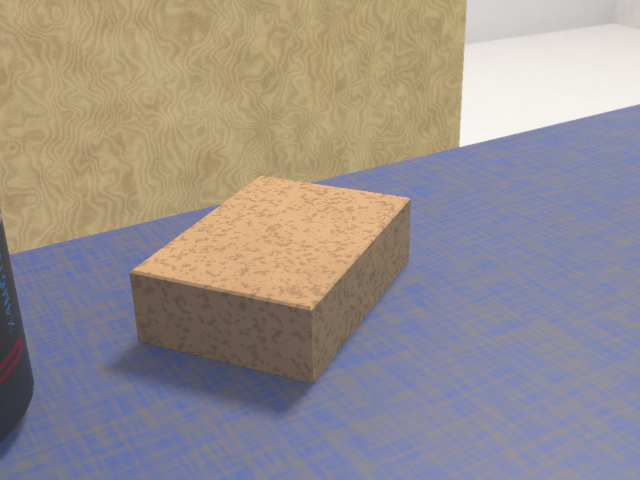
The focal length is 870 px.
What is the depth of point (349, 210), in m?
0.332
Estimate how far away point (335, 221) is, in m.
0.323
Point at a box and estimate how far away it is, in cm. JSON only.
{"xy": [273, 276], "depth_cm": 28.5}
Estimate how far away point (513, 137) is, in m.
0.490
